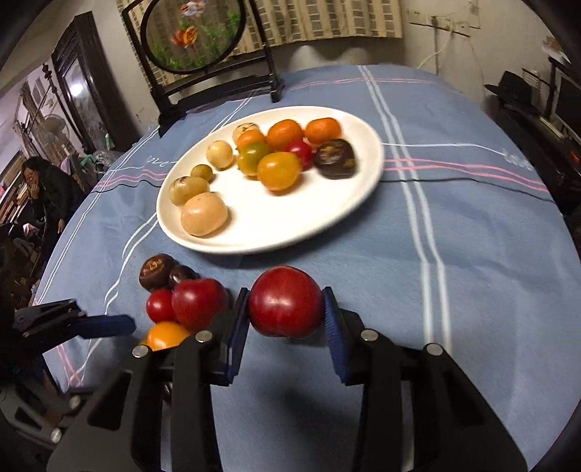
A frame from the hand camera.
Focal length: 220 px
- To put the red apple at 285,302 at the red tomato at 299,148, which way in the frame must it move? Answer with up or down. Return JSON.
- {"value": "up"}
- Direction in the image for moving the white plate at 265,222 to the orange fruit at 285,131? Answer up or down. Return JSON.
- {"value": "up"}
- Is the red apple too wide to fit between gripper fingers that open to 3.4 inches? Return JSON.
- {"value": false}
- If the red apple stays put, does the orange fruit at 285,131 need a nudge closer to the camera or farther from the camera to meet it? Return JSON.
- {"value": "closer"}
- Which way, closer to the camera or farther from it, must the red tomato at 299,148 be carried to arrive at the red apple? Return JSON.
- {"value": "closer"}
